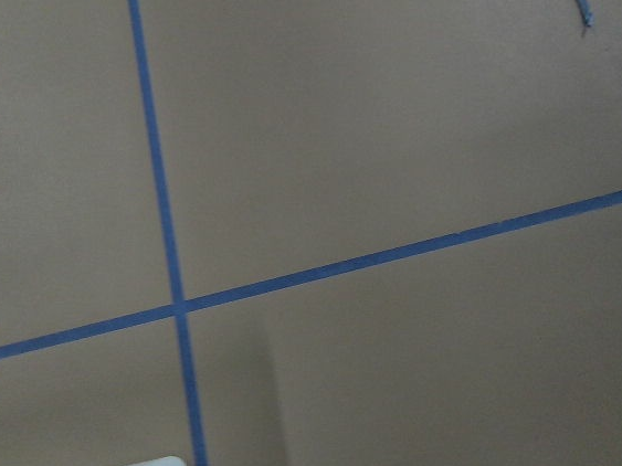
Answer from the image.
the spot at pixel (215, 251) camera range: 0.43m
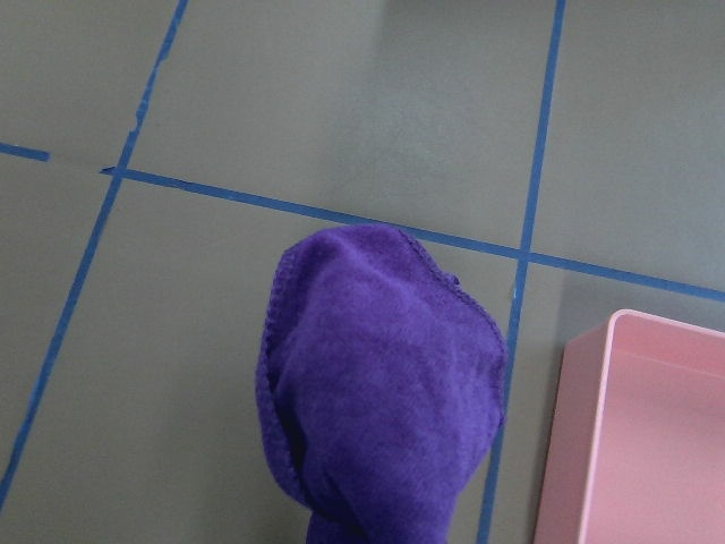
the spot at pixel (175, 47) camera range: 0.56m
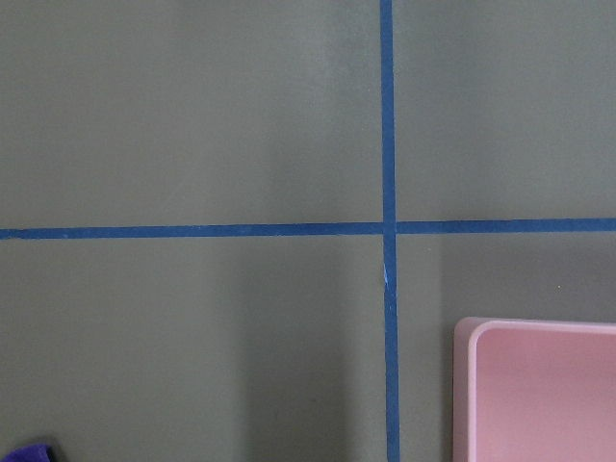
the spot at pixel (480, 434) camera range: 0.34m
